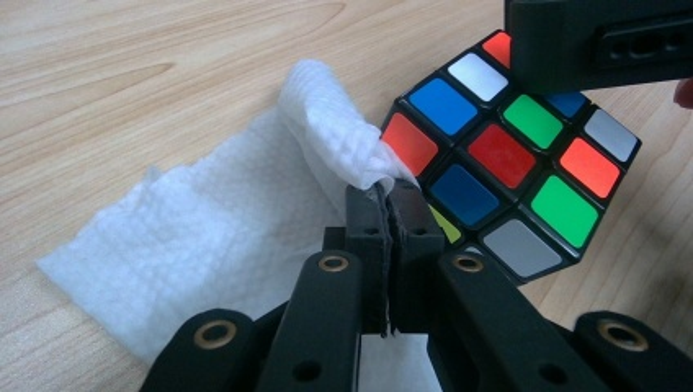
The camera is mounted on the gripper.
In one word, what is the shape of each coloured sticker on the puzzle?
Square
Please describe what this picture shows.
A black gripper is holding a textured white wipe beside a multicoloured puzzle cube on a light wood-grain surface.
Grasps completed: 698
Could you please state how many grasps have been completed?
698 grasps
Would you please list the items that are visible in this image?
A Rubik's cube, a white wipe and black gripper parts are visible on a wood-grain surface.
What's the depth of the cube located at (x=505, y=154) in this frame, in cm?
8.7 centimeters
